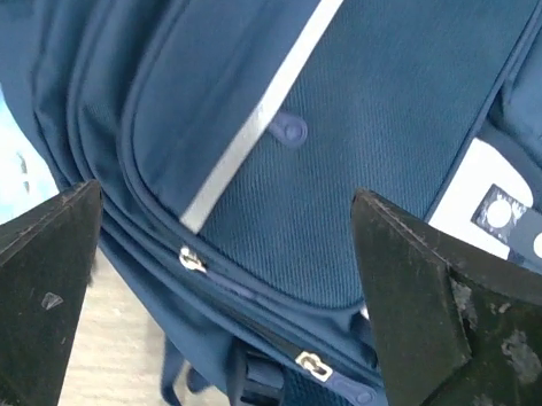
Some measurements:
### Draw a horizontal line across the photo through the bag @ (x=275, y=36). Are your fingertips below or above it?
below

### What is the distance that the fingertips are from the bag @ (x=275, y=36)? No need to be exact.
0.10 m

